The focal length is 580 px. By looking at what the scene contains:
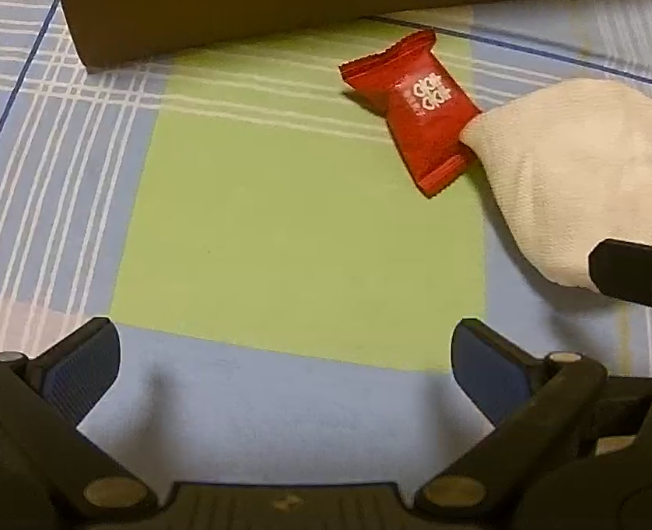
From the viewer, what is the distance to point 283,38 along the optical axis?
10.40 inches

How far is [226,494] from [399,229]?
0.614ft

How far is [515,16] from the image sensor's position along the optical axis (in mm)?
292

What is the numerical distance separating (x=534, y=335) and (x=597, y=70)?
16.2cm

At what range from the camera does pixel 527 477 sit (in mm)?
70

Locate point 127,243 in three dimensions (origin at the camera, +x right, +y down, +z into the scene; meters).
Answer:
(-0.078, -0.008, 0.221)

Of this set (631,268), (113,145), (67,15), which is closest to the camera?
(631,268)

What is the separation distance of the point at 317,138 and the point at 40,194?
0.12m

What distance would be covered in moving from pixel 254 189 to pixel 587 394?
175 millimetres

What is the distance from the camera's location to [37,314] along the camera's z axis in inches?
8.06

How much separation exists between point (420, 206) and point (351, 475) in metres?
0.12

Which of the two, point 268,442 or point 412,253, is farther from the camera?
point 412,253

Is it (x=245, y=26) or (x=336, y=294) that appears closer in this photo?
(x=336, y=294)

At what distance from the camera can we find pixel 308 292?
22.7 centimetres

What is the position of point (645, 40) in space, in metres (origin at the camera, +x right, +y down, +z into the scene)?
(0.205, -0.133, 0.305)

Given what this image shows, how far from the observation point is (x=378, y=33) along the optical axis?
275 mm

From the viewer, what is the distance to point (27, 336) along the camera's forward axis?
20.1cm

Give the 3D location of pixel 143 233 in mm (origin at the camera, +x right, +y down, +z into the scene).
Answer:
(-73, -12, 223)

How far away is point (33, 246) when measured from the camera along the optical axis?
0.21 m

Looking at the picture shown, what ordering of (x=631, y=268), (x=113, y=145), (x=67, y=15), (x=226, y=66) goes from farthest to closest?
1. (x=226, y=66)
2. (x=113, y=145)
3. (x=67, y=15)
4. (x=631, y=268)

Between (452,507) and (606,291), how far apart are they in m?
0.14

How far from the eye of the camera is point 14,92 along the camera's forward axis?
0.23 metres

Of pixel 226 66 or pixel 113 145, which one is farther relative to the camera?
pixel 226 66
